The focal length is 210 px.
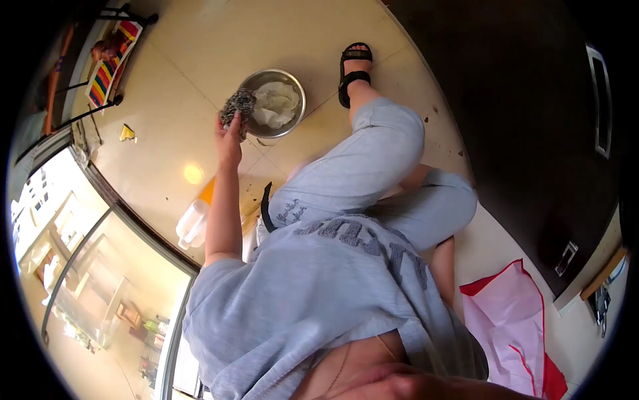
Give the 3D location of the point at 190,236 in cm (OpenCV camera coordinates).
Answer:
(-42.2, 10.4, 54.0)

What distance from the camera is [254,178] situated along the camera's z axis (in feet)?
2.544

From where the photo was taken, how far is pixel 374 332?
0.475 ft

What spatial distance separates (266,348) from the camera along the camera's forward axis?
11.8cm

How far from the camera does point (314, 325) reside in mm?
132

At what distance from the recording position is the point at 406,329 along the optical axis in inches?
6.07

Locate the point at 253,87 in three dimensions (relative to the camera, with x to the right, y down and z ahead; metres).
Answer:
(-0.222, -0.366, 0.541)

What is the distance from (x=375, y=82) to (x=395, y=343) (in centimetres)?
75.0

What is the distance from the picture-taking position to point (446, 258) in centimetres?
42.8

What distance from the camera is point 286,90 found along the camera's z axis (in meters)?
0.579

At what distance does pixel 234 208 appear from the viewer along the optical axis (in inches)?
14.72

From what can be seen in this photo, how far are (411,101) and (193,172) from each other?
95.9 centimetres

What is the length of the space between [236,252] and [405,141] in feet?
1.156

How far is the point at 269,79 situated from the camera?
56.0 centimetres

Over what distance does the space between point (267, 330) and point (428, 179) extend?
0.470m

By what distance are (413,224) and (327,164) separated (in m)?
0.245

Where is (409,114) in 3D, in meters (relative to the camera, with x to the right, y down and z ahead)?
(0.143, -0.150, 0.297)

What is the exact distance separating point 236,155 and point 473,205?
542 millimetres
